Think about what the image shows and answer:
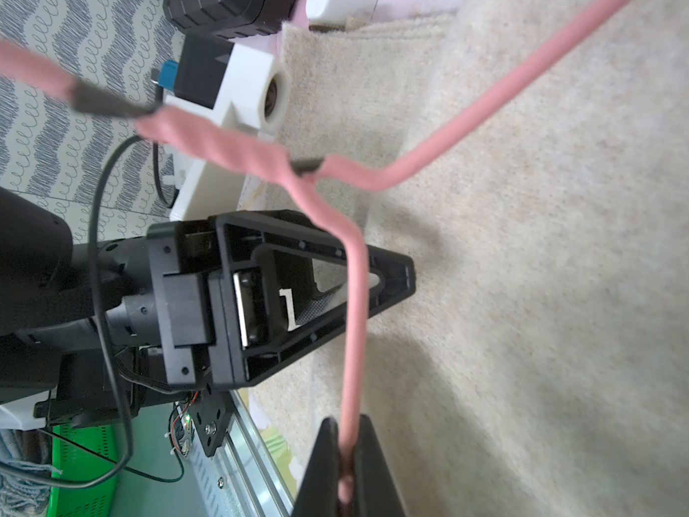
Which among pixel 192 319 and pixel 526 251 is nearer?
pixel 526 251

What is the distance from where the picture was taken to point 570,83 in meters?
0.11

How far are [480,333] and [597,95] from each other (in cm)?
8.6

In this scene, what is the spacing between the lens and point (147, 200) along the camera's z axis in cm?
60.1

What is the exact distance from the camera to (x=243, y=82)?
141mm

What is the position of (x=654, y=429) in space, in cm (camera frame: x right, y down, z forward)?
(9.2, 4.8, 10.2)

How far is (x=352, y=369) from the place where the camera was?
82 mm

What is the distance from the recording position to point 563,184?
11.3 centimetres

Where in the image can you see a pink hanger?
(354,316)

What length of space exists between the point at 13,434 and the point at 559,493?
0.81 metres

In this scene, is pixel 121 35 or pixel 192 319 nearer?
pixel 192 319

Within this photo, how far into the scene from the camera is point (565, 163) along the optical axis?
112 mm

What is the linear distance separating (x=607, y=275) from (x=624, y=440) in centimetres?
4.8

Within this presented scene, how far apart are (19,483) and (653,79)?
83.4 centimetres

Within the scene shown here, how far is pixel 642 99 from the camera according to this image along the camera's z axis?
0.324 ft

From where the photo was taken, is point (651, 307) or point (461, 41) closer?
point (651, 307)

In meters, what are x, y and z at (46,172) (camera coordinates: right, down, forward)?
(-0.454, -0.122, 0.500)

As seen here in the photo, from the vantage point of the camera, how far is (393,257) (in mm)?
141
